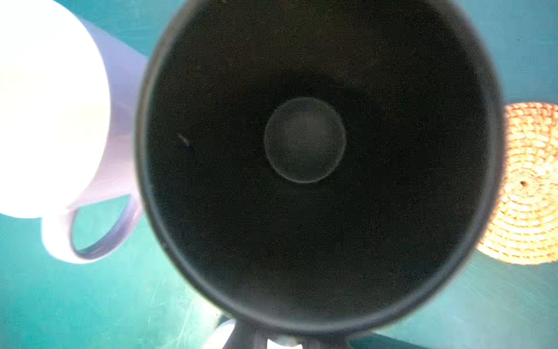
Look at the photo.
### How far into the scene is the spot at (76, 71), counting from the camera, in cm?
8.4

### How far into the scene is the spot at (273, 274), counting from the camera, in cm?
6.1

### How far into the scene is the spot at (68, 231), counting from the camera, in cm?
10.0

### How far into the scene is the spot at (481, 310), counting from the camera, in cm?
15.0

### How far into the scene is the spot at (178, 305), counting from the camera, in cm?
18.2

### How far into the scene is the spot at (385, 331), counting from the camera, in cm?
15.9

